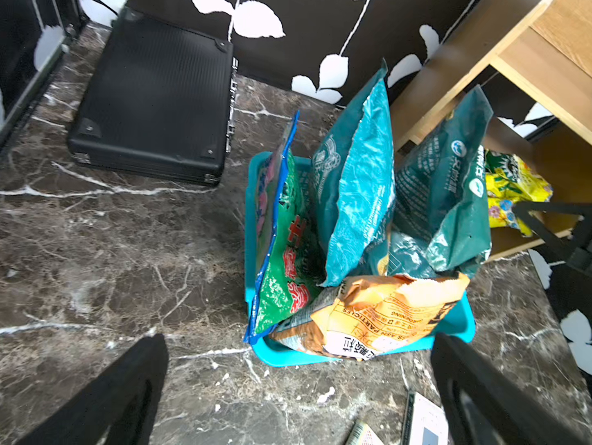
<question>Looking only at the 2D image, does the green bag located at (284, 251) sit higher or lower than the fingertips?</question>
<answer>higher</answer>
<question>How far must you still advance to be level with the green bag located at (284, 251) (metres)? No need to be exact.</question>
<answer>0.15</answer>
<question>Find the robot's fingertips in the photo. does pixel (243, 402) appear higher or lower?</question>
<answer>lower</answer>
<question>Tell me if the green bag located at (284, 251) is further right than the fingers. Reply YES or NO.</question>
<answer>NO</answer>
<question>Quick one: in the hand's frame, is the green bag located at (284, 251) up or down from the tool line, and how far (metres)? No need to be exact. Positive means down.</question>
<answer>0.08</answer>
